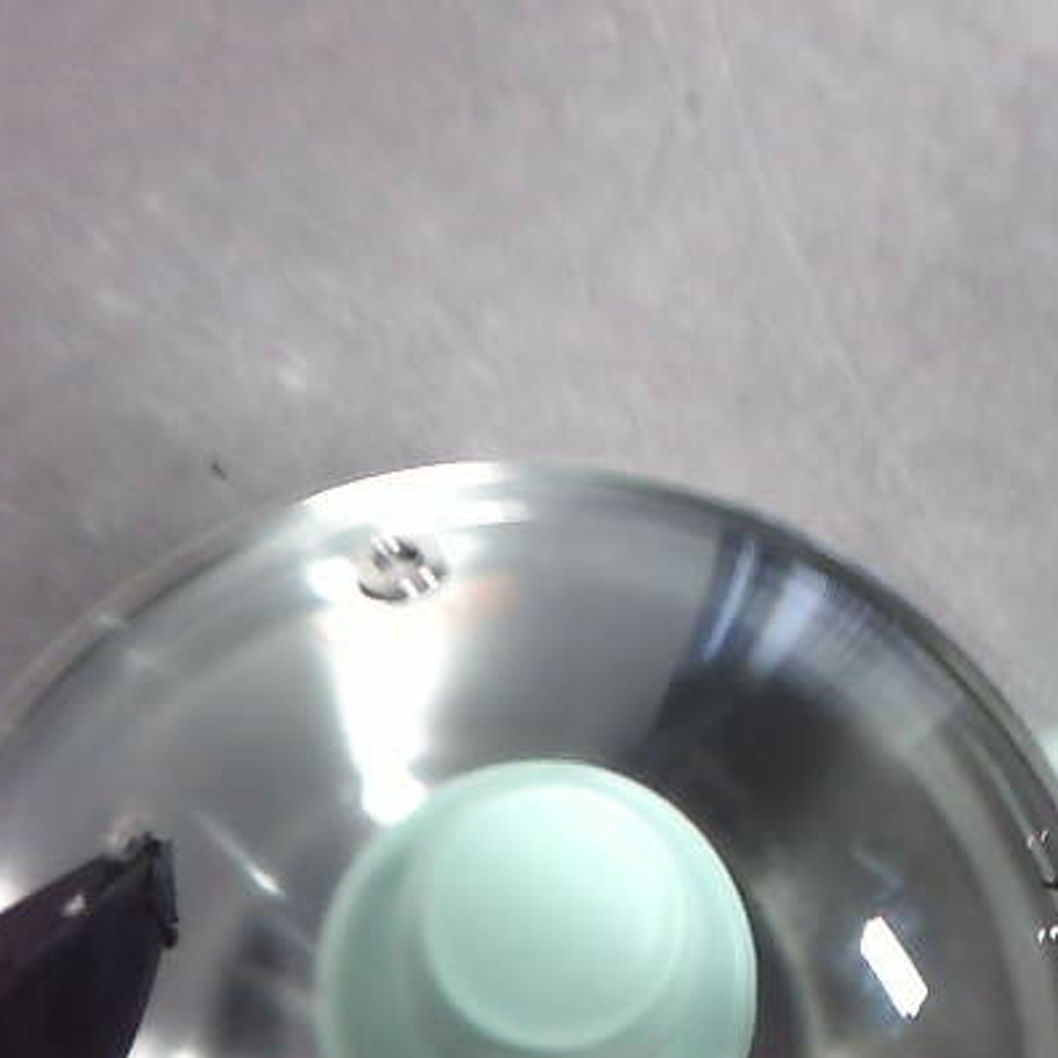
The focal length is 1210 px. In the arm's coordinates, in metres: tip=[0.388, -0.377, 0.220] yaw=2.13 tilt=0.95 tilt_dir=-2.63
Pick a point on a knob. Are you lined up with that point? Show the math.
Knob: pixel (539, 976)
Spot straight below the gripper: (634, 867)
Gap right in the picture: about -0.009 m
Gap up in the picture: about -0.011 m
Picture right, in the arm's axes = (cos(yaw), sin(yaw)) = (cos(2.13), sin(2.13)) = (-0.531, 0.848)
Picture up, in the arm's axes = (-sin(yaw), cos(yaw)) = (-0.848, -0.531)
Move = gap right * picture right + gap up * picture up = -0.009 * (-0.531, 0.848) + (-0.011) * (-0.848, -0.531) = (0.014, -0.002) m
Target = tip + move = (0.388, -0.377) + (0.014, -0.002) = (0.402, -0.379) m
Length of the move = sqrt(0.014^2 + (-0.002)^2) = 0.014 m
Lined up (within 0.02 m)? 0.014 < 0.02, so yes
